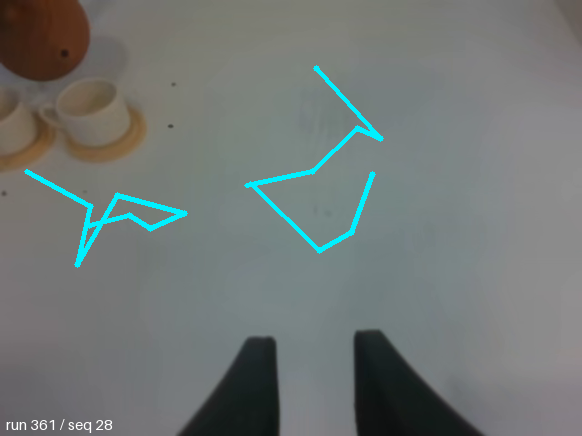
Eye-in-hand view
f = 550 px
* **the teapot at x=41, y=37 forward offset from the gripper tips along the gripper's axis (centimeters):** 38.4
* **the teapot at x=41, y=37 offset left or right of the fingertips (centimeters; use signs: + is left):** 20.9
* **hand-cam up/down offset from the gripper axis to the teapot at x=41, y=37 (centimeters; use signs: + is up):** 4.0
